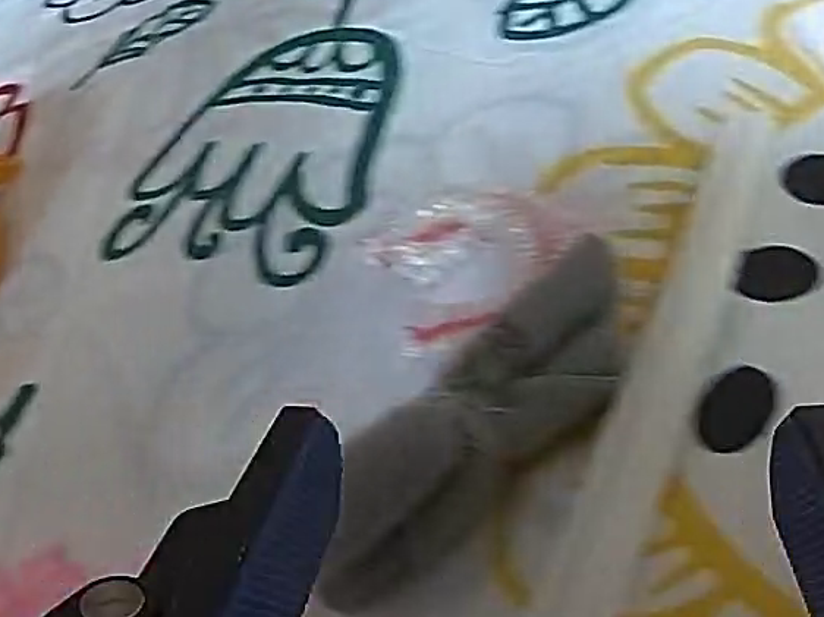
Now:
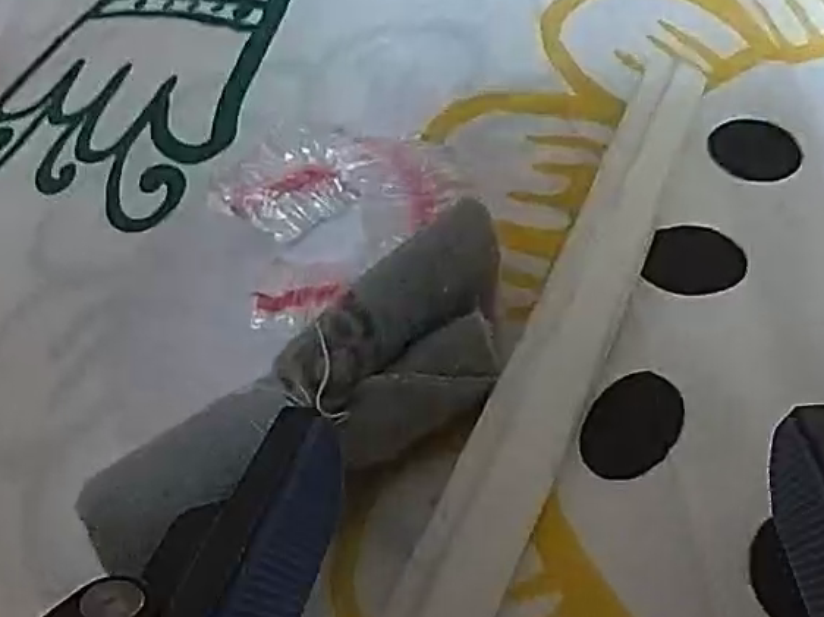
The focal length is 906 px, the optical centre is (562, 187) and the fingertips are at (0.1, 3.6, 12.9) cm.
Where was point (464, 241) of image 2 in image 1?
[585, 272]
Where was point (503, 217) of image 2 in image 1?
[616, 250]
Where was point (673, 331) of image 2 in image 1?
[764, 331]
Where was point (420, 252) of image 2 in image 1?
[549, 284]
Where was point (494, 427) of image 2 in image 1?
[623, 418]
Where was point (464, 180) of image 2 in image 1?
[579, 223]
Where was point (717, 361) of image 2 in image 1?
[801, 352]
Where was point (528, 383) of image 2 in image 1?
[648, 381]
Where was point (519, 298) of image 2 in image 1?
[633, 315]
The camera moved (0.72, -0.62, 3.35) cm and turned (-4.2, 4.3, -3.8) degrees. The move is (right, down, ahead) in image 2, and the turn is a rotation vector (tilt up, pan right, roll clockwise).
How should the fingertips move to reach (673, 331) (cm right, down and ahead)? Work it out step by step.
In image 1: (764, 331)
Lens distortion: small
Without the rotation = (764, 331) rotated by (4.2, -4.3, 3.8) degrees = (685, 273)
Disparity in y = 273 − 331 = -58 px
Pixels from centre = 273 − 187 = 86 px
Depth = (focal length × move down − pixels from centre × move ahead) ÷ disparity = (906 × (-0.62) − 86 × 3.35) ÷ (-58) = (-561.72 − 288.1) ÷ (-58) = -849.82 ÷ (-58) = 14.7 cm
Right of the camera = (x − centre x) × depth ÷ focal length = (673 − 562) × 14.7 ÷ 906 = 1.8 cm
Down from the camera = (y − centre y) × depth ÷ focal length = (331 − 187) × 14.7 ÷ 906 = 2.3 cm
Offset = (right, down, depth) − fingertips = (1.8, 2.3, 14.7) − (0.1, 3.6, 12.9) = (1.7, -1.3, 1.8) cm
Would the fingertips close on that exact spot? no
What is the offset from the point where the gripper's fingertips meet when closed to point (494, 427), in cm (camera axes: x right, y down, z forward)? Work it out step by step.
In image 1: (623, 418)
Lens distortion: small
Without the rotation = (623, 418) rotated by (4.2, -4.3, 3.8) degrees = (542, 349)
Disparity in y = 349 − 427 = -78 px
Pixels from centre = 349 − 187 = 162 px
Depth = (focal length × move down − pixels from centre × move ahead) ÷ disparity = (906 × (-0.62) − 162 × 3.35) ÷ (-78) = (-561.72 − 542.7) ÷ (-78) = -1104.42 ÷ (-78) = 14.2 cm
Right of the camera = (x − centre x) × depth ÷ focal length = (494 − 562) × 14.2 ÷ 906 = -1.1 cm
Down from the camera = (y − centre y) × depth ÷ focal length = (427 − 187) × 14.2 ÷ 906 = 3.8 cm
Offset = (right, down, depth) − fingertips = (-1.1, 3.8, 14.2) − (0.1, 3.6, 12.9) = (-1.2, 0.2, 1.3) cm
Would the fingertips close on that exact spot? maybe
